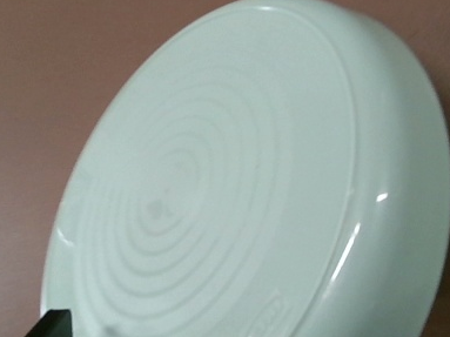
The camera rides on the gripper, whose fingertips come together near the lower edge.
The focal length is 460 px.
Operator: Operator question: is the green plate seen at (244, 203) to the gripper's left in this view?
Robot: no
